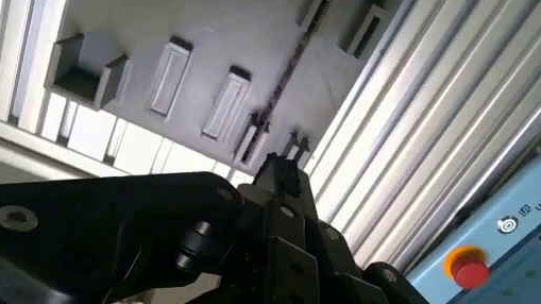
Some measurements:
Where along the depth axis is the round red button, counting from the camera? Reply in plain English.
13.9 inches or so.
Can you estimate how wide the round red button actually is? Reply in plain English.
Around 1.0 inches across.
